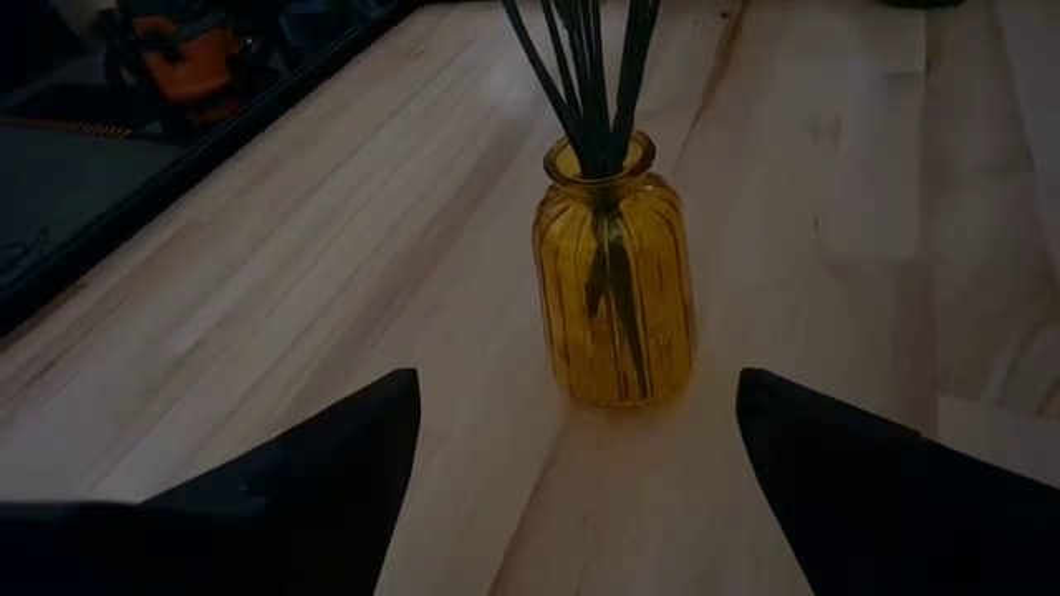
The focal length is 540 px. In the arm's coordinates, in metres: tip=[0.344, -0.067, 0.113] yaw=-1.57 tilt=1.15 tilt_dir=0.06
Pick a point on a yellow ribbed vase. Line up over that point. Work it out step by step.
Yellow ribbed vase: at (616, 285)
Where the gripper would land: (605, 590)
Offset right in the picture: about 0.014 m
Offset up in the picture: about 0.079 m
Picture right, in the arm's axes = (cos(yaw), sin(yaw)) = (cos(-1.57), sin(-1.57)) = (0.001, -1.000)
Picture up, in the arm's axes = (-sin(yaw), cos(yaw)) = (1.000, 0.001)
Move = offset right * picture right + offset up * picture up = 0.014 * (0.001, -1.000) + 0.079 * (1.000, 0.001) = (0.079, -0.014) m
Target = tip + move = (0.344, -0.067) + (0.079, -0.014) = (0.423, -0.081) m
Distance to move = sqrt(0.079^2 + (-0.014)^2) = 0.080 m
Already lined up (within 0.02 m)? 0.080 >= 0.02, so no
